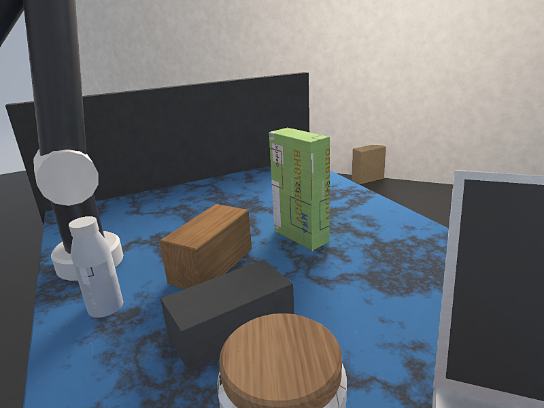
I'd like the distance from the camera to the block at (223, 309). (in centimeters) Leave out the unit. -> 41.1
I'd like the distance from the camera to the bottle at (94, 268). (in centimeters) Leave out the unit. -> 46.7
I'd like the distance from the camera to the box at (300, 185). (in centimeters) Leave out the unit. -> 58.6
